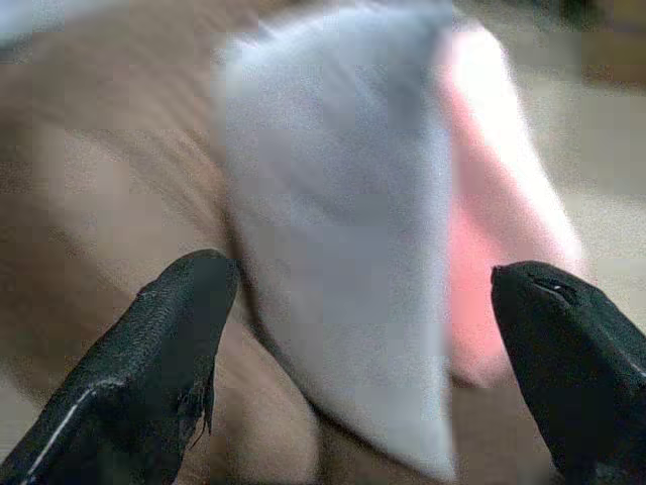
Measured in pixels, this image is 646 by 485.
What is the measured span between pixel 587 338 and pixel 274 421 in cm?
30.2

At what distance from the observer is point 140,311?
0.069 metres

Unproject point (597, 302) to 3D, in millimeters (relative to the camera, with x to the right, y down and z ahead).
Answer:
(44, 10, 68)

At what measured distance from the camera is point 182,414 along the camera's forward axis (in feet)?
0.236

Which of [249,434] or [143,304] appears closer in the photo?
[143,304]

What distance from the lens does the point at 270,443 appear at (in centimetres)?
32.2

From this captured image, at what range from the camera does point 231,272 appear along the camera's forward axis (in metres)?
0.103

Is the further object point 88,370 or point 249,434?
point 249,434

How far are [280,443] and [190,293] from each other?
0.295 metres

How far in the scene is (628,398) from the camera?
62 millimetres

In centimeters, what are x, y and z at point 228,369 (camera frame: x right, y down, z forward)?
(-7.6, 9.7, 31.6)

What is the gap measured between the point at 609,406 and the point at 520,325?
24mm

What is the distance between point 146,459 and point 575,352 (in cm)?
7.4

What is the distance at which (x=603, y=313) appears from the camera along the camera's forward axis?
2.61 inches

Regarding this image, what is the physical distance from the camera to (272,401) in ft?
1.093

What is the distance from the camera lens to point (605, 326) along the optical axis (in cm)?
6.6

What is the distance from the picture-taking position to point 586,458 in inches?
2.67

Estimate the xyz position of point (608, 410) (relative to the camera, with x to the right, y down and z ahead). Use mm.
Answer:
(45, 27, 65)

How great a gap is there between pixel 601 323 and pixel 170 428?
7.3 cm
